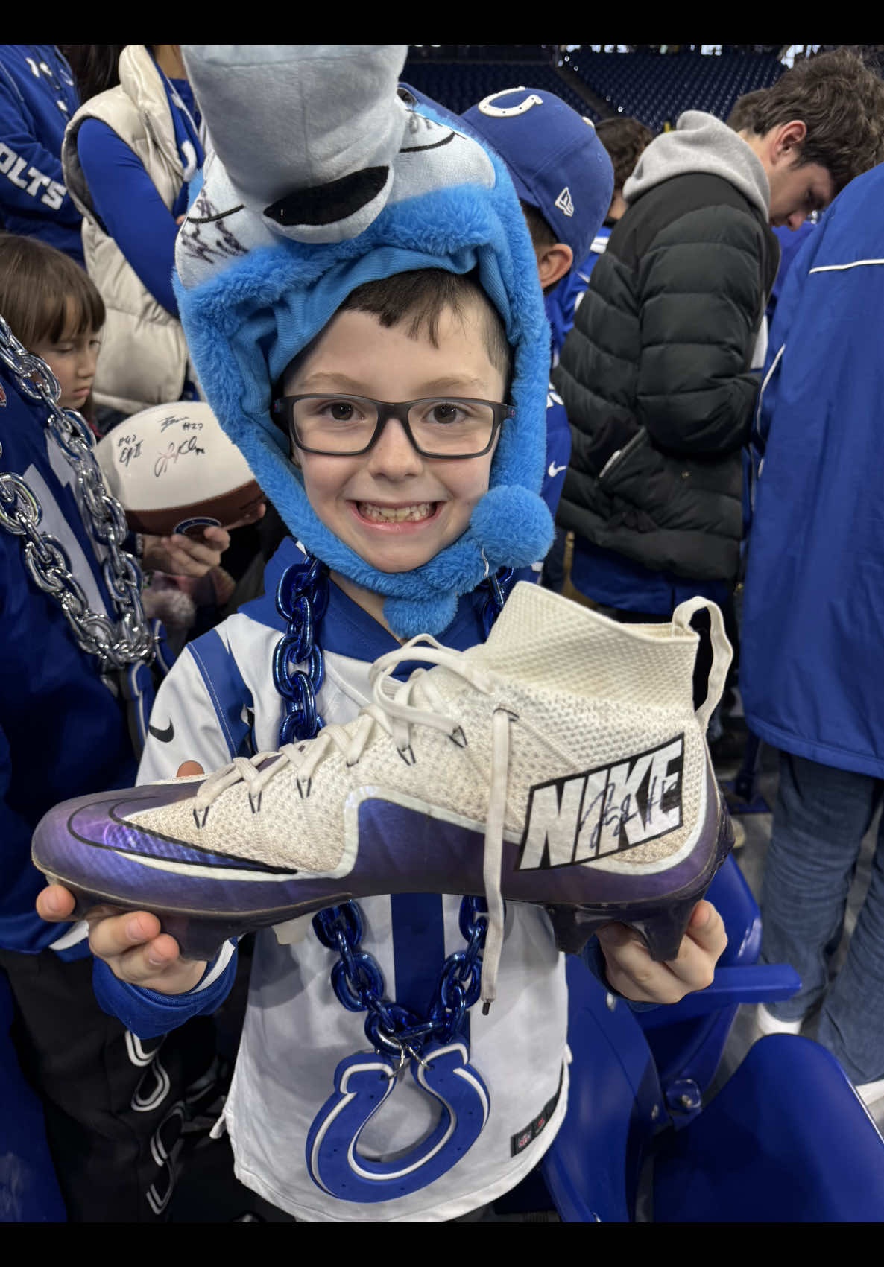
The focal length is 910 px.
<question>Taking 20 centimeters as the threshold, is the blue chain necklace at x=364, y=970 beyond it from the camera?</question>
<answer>yes</answer>
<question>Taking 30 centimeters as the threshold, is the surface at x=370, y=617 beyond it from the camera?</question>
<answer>yes</answer>
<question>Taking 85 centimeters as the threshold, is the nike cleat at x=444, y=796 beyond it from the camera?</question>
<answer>no</answer>
